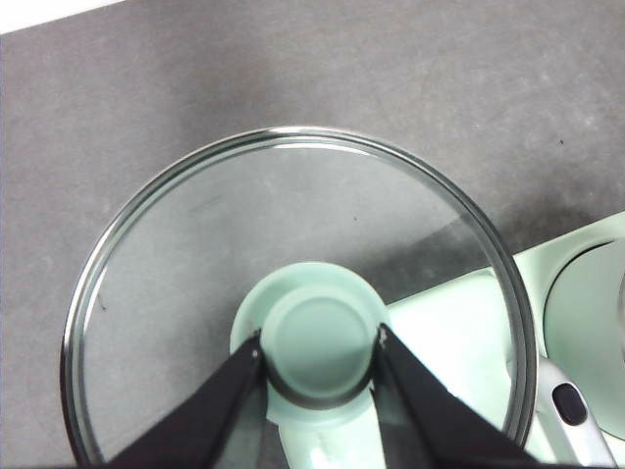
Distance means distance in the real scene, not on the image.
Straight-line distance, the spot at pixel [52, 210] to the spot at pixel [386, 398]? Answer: It comes to 38.7 cm.
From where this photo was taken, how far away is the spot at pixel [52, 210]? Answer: 39.6 cm.
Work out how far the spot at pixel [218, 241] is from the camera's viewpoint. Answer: Estimated at 39.8 cm.
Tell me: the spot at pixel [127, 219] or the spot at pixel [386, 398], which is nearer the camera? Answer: It looks like the spot at pixel [386, 398] is nearer.
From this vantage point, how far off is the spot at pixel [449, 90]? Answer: Depth: 44.7 cm.
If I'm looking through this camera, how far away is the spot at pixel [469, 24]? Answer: Estimated at 46.7 cm.
